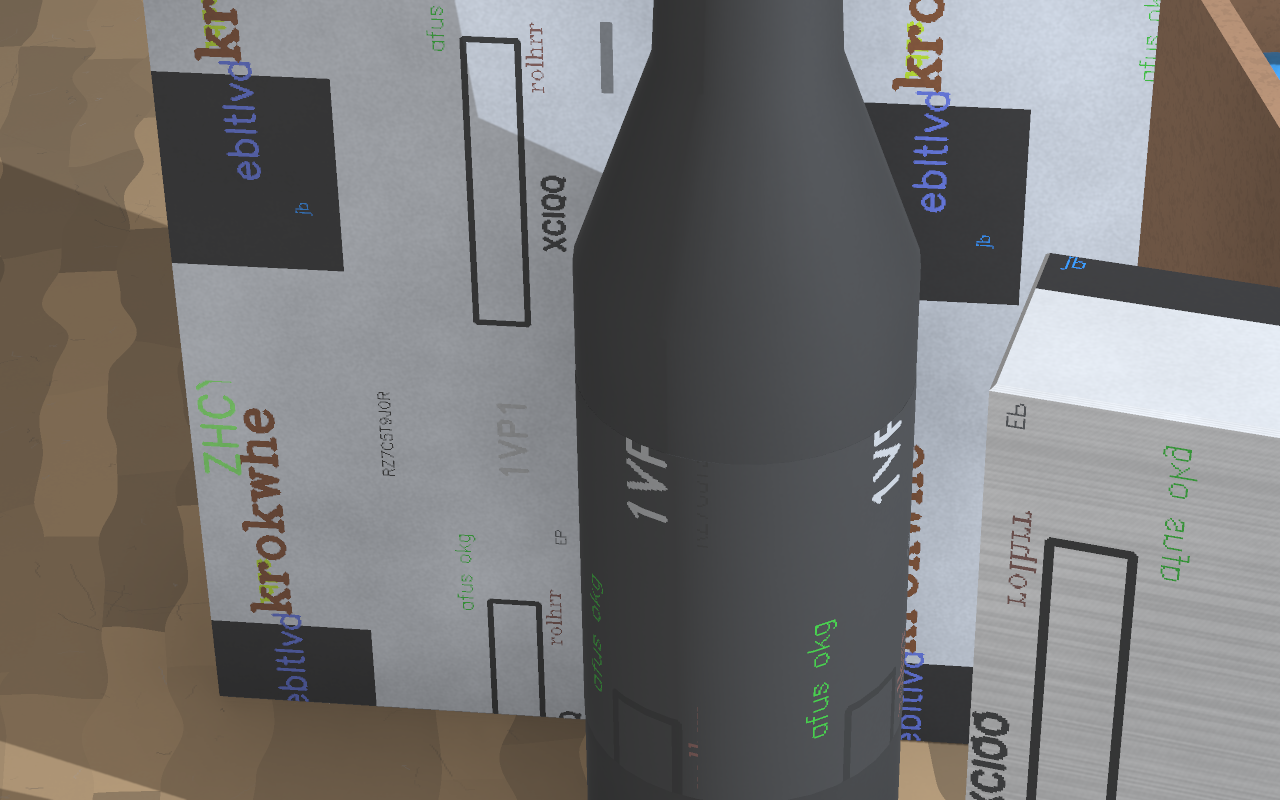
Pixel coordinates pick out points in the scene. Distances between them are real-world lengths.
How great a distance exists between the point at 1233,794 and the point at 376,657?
0.241m

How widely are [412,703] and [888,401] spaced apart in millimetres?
162

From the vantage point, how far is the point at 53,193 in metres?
0.848

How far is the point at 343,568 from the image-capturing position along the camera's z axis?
0.649 meters

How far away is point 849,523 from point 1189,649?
0.109m

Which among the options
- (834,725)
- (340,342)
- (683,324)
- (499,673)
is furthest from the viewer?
(499,673)

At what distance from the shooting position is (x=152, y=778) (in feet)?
2.136

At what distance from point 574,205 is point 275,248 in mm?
59

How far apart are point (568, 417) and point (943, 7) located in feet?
0.376

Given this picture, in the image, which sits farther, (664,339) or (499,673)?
(499,673)

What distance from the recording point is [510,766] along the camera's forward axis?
0.653 metres

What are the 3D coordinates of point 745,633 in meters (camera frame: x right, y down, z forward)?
(0.018, 0.041, 0.560)

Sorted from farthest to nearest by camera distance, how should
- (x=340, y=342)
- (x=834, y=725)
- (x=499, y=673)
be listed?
(x=499, y=673), (x=340, y=342), (x=834, y=725)

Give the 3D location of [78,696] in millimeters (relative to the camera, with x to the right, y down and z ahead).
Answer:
(-118, 62, 673)

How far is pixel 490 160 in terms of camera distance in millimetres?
592

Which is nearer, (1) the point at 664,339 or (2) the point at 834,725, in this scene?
(1) the point at 664,339

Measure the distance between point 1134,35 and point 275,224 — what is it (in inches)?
6.46

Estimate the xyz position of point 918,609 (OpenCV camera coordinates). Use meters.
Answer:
(0.055, 0.042, 0.638)

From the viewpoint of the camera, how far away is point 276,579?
0.652m

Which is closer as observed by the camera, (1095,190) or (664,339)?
(664,339)

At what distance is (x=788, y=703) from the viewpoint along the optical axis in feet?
1.870

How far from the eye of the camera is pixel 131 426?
757 millimetres

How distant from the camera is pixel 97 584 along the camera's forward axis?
0.705 metres
